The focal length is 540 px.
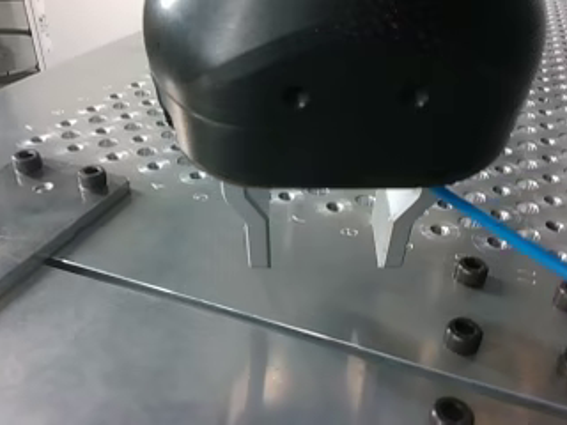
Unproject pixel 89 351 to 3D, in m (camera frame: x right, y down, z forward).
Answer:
(-0.051, 0.037, 0.142)

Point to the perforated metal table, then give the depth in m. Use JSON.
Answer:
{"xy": [170, 353], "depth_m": 0.143}

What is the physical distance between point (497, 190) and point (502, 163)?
23 millimetres

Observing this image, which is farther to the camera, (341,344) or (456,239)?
(456,239)

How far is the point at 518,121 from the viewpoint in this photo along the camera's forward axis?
0.287 metres

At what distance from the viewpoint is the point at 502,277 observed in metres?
0.175

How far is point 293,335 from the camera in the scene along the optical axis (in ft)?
0.493

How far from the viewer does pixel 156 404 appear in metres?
0.129

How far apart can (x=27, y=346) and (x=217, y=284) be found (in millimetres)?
55

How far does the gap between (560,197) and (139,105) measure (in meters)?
0.206

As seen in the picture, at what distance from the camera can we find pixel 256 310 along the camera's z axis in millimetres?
158

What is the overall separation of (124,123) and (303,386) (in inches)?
7.04

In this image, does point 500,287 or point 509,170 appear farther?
point 509,170

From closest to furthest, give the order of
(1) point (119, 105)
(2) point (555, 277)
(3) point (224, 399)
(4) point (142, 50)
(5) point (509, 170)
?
(3) point (224, 399) → (2) point (555, 277) → (5) point (509, 170) → (1) point (119, 105) → (4) point (142, 50)

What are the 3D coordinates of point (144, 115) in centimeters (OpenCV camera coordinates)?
(-7.0, -4.9, 27.4)

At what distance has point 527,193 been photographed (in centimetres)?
22.2

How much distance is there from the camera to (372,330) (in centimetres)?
15.3

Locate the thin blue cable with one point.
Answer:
[543,255]

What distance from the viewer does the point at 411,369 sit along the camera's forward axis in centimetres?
14.2
